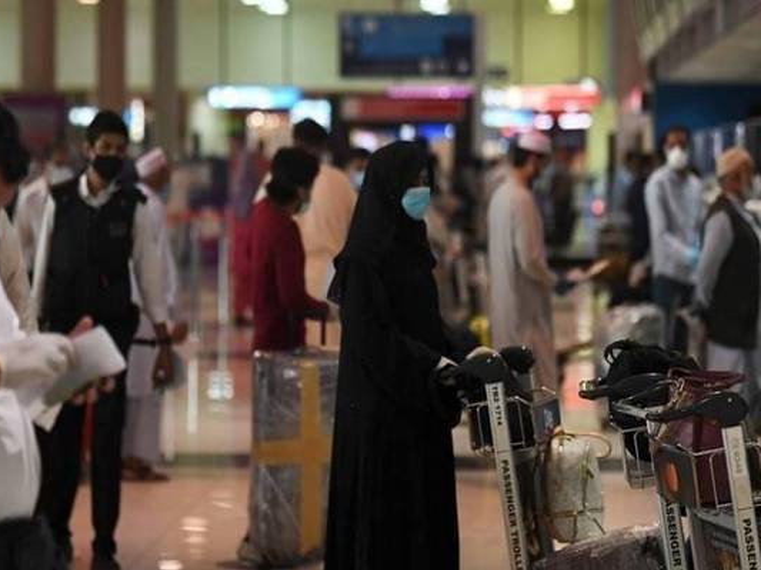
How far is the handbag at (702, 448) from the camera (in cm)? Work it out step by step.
Edges: (705, 370), (706, 507)
True size ≈ 35.4 cm
Apparent size = sqrt((706 - 705)^2 + (507 - 370)^2) = 137 px
Focal length ≈ 2040 px
Distance = focal length * true size / apparent size = 2040 * 35.4 / 137 = 527.1 cm
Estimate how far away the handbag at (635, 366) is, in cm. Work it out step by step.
Edges: (686, 354), (633, 456)
True size ≈ 34.0 cm
Apparent size = sqrt((686 - 633)^2 + (456 - 354)^2) = 115 px
Distance = focal length * true size / apparent size = 2040 * 34.0 / 115 = 603.1 cm
